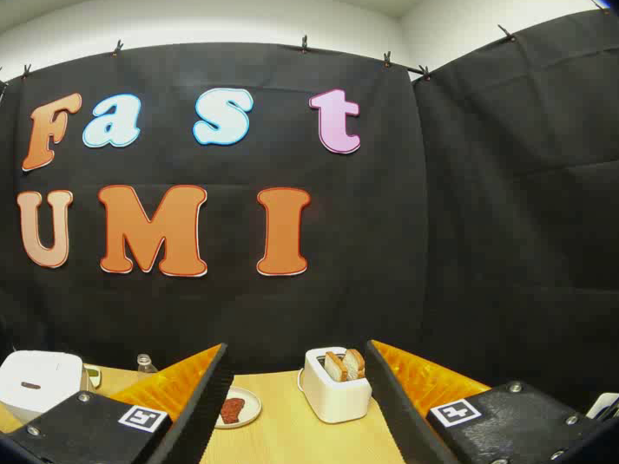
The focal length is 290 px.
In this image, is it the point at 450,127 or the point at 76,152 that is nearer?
the point at 76,152

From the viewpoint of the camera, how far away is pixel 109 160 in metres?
0.700

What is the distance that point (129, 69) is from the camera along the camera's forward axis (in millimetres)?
690

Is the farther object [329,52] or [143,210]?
[329,52]

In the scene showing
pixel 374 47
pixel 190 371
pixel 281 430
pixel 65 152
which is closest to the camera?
pixel 190 371

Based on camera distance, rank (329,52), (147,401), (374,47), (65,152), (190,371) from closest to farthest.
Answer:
1. (147,401)
2. (190,371)
3. (65,152)
4. (329,52)
5. (374,47)

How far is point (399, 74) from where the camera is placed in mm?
1004

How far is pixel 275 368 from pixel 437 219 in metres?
0.862

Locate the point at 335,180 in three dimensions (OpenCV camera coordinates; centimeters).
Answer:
(8.9, -19.6, 92.0)

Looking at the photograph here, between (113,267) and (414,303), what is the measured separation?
1100 millimetres

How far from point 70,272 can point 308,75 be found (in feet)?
3.855

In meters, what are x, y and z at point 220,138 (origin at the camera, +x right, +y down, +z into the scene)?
(-0.284, -0.340, 0.806)

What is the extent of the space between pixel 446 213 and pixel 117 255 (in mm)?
1146

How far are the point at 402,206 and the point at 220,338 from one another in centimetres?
83.5

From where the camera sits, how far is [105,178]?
69.8 cm

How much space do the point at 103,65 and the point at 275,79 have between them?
2.326 ft

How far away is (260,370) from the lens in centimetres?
86.4

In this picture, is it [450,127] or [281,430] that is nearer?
[281,430]

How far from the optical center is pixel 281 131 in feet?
2.830

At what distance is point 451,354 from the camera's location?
2.730 feet

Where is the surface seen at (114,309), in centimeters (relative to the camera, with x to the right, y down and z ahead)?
(-63.9, 29.8, 71.5)

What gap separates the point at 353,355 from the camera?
1.865 feet

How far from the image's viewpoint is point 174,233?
773 millimetres
